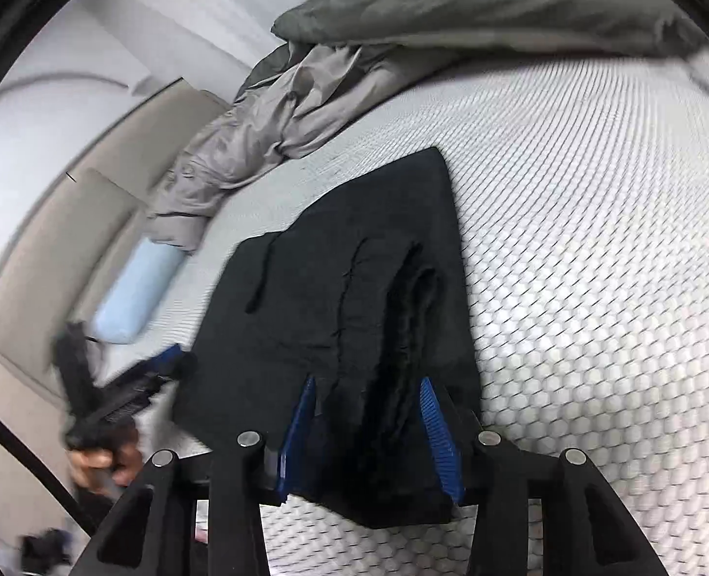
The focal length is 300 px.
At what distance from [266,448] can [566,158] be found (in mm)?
292

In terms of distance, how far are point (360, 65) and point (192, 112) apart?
5.222ft

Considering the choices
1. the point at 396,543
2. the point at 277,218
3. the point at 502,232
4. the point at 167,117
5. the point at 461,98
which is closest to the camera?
the point at 396,543

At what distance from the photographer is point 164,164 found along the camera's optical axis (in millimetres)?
1267

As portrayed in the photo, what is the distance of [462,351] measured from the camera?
0.156 m

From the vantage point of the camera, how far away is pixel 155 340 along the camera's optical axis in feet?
1.878

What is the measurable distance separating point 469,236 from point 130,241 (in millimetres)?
1379

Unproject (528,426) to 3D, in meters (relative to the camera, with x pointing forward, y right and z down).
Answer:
(0.118, 0.088, 0.069)

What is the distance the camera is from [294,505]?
0.162 metres

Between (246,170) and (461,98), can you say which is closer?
(461,98)

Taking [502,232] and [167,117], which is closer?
[502,232]

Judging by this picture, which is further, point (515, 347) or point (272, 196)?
point (272, 196)

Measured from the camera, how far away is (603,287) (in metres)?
0.129

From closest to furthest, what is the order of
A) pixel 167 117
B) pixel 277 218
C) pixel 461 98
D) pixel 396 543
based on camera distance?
pixel 396 543 < pixel 461 98 < pixel 277 218 < pixel 167 117

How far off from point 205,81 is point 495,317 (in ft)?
7.756

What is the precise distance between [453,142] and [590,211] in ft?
0.654

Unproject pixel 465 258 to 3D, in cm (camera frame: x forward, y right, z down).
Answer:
(20.5, 8.1, -2.2)

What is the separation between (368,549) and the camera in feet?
0.397

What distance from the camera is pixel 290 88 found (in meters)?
0.575

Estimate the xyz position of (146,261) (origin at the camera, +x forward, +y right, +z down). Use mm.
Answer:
(760, -654, -89)

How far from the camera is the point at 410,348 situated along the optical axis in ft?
0.528

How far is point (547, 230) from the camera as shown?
174 millimetres

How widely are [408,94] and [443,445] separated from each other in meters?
0.640
